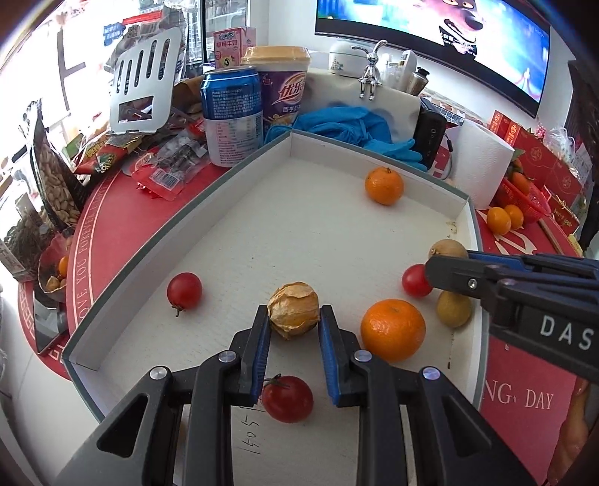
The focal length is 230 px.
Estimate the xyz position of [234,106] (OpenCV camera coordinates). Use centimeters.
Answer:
(-5.5, -13.8, 17.6)

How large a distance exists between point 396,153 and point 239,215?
18.4cm

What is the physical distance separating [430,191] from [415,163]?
0.206 ft

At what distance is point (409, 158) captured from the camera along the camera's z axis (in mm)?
233

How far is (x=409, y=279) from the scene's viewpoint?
0.131 metres

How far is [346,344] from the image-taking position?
0.088 metres

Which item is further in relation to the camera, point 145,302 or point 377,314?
point 145,302

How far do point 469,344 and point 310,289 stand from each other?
0.345ft

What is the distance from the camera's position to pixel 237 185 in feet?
0.597

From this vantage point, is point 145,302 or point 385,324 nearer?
point 385,324

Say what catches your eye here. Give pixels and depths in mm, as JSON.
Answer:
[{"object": "papery husked physalis", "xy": [294, 315], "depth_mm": 102}, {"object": "orange", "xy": [392, 329], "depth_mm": 99}, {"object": "mandarin", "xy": [384, 185], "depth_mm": 184}, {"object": "white tray", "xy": [258, 165], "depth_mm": 198}, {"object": "cherry tomato", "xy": [414, 280], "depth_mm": 129}]

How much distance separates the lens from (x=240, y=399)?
64 millimetres

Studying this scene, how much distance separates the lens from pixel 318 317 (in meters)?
0.108

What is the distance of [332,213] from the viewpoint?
0.189 m

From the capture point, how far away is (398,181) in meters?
0.185

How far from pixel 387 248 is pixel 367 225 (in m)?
0.026

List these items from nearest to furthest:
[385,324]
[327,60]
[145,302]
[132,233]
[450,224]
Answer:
[385,324] < [145,302] < [132,233] < [450,224] < [327,60]

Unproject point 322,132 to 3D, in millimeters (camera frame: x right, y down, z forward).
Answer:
(32, -141, 237)
